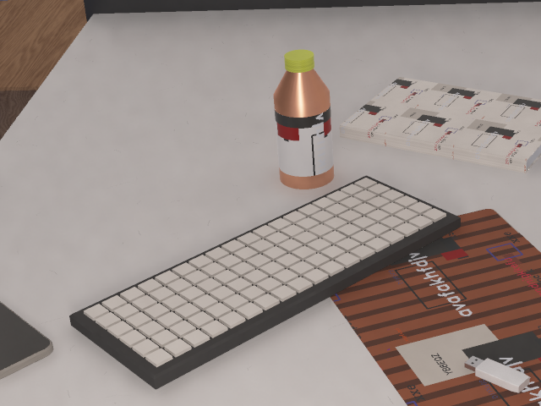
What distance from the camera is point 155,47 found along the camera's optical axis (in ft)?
5.417

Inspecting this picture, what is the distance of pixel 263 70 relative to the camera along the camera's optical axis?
1550 millimetres

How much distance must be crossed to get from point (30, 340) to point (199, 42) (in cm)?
71.8

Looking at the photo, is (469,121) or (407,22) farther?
(407,22)

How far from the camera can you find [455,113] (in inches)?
53.42

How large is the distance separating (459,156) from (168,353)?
449mm

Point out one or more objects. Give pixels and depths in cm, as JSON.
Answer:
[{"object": "plug", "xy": [498, 374], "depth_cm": 94.2}]

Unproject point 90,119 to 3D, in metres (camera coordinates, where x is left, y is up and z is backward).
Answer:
(0.216, 0.100, -1.453)

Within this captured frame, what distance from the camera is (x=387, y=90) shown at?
1.429m

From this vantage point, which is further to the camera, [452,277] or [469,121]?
[469,121]

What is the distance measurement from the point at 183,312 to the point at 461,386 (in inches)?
9.71

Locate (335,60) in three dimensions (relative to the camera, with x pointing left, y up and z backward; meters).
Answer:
(-0.084, 0.185, -1.563)

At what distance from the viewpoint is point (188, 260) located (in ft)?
3.665

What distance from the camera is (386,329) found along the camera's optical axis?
1020 millimetres

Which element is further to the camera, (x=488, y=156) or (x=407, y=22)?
(x=407, y=22)

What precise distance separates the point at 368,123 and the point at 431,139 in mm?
82

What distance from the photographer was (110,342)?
1.008 m

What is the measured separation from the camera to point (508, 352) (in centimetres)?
97.9
